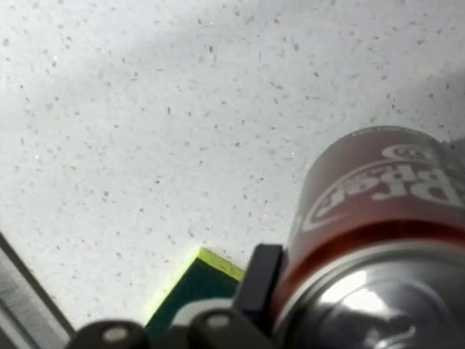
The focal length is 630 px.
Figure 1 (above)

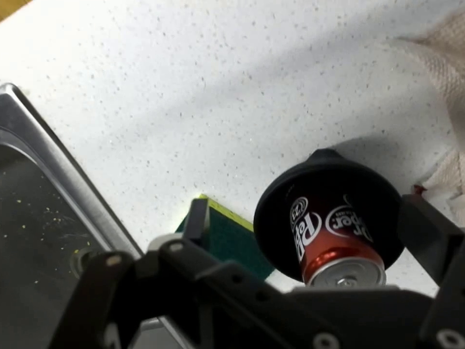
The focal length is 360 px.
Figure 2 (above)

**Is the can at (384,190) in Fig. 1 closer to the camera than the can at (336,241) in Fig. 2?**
yep

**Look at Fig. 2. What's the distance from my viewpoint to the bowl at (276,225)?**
30.1 centimetres

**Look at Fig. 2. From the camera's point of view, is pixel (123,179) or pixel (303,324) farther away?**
pixel (123,179)

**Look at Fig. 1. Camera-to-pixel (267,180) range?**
33.6 centimetres

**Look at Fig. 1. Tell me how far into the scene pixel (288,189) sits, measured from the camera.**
33.6 centimetres

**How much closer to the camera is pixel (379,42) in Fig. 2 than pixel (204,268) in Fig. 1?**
9.3 centimetres

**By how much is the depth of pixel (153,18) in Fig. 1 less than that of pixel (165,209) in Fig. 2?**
7.2 centimetres

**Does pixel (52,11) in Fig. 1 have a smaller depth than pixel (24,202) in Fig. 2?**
yep

